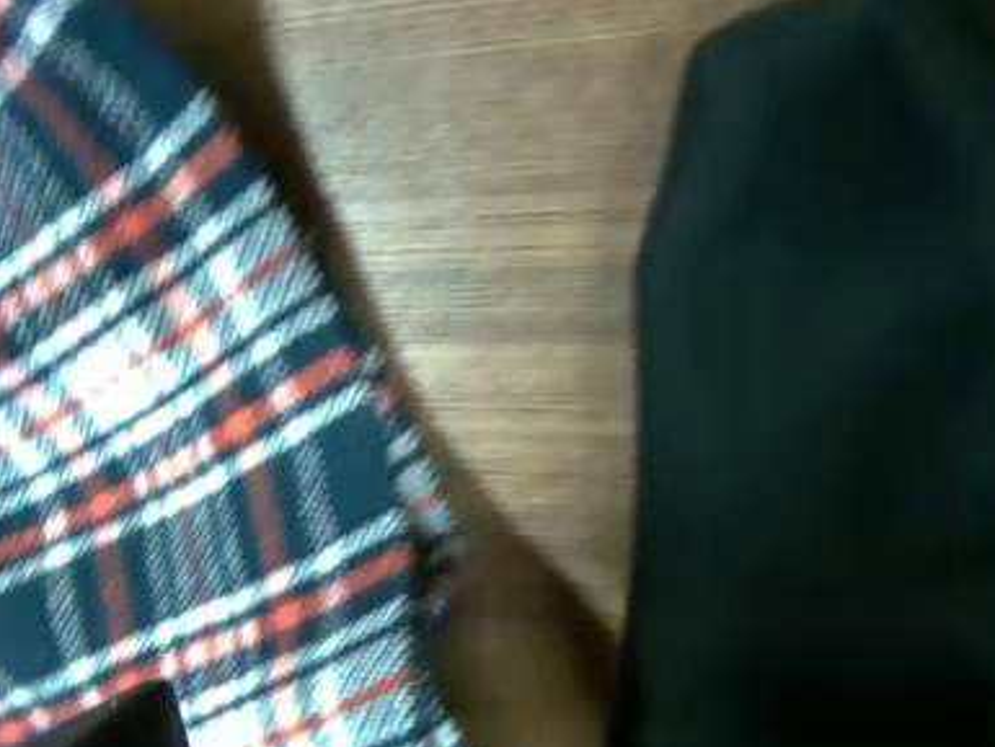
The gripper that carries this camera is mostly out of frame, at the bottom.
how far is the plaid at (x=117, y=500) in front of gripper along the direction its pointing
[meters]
0.066 m along the approach axis.
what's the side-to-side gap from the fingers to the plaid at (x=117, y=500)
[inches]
Estimate: 3.7 in left.
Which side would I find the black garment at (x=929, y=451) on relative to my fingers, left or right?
Right, no doubt.
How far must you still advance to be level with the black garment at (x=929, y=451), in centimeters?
About 4.1 cm along the axis.
